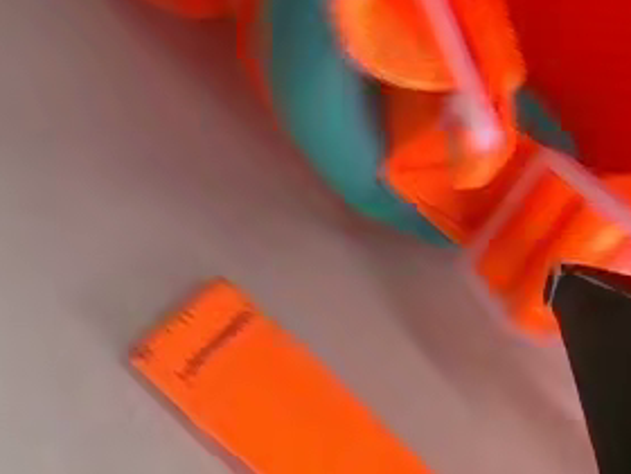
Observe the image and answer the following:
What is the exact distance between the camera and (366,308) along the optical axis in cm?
18.8

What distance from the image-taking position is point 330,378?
17.4 cm

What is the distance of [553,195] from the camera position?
16.0 centimetres

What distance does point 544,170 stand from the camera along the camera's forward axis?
15.9 cm

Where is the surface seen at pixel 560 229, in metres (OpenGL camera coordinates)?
(0.042, 0.001, -0.162)

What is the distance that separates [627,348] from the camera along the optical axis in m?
0.092

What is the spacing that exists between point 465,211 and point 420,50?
1.44 inches

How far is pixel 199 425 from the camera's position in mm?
164

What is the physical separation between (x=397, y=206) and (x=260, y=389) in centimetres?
4.2

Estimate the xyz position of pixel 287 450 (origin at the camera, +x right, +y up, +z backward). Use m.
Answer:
(-0.005, -0.039, -0.164)

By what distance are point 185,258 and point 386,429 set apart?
0.052m

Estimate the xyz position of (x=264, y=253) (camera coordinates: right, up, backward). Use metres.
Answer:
(-0.011, -0.004, -0.187)

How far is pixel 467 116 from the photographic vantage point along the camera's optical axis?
0.147 metres

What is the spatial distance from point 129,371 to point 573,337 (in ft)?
0.295

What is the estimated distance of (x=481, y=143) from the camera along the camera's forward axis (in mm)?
149

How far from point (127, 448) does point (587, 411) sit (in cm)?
8.9

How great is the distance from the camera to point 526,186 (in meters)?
0.162

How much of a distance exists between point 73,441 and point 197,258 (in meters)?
0.045
